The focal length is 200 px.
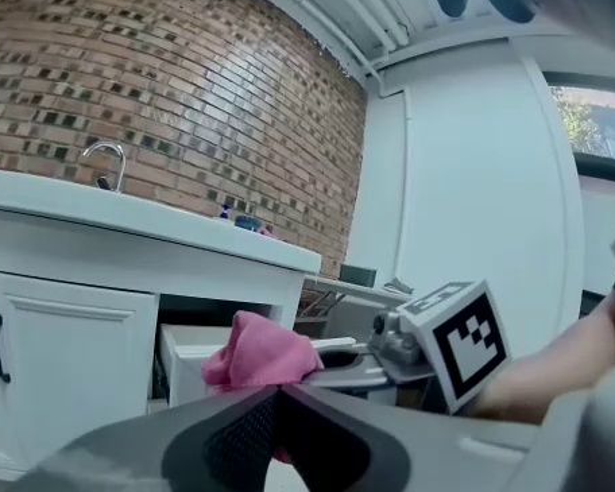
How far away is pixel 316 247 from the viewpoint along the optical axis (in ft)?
4.14

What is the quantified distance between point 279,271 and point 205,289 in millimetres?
178

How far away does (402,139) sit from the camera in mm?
1416

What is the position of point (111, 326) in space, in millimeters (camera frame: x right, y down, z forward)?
(-321, 125, 222)

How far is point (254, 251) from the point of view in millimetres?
382

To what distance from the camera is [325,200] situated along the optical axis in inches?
51.33

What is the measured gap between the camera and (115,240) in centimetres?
23.6

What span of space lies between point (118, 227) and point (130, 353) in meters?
0.23

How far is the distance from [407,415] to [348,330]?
1340 millimetres

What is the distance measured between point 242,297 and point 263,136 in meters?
0.88

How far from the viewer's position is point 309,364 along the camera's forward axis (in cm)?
13.1

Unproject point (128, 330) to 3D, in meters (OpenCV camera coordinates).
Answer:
(-0.300, 0.137, 0.243)

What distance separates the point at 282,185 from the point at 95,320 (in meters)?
0.98

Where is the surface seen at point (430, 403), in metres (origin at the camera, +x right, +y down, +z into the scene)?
(0.085, 0.097, 0.102)

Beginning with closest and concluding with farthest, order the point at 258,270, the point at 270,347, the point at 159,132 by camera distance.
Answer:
the point at 270,347 → the point at 258,270 → the point at 159,132

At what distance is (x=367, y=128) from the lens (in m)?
1.64

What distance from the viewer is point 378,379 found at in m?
0.12

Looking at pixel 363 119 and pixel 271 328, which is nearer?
pixel 271 328

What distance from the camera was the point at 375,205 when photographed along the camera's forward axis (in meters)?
1.43

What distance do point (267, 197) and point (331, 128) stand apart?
0.74 metres

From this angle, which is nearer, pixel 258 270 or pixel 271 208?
pixel 258 270

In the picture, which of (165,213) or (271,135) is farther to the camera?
(271,135)

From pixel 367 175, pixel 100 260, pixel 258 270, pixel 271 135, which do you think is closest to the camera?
pixel 100 260
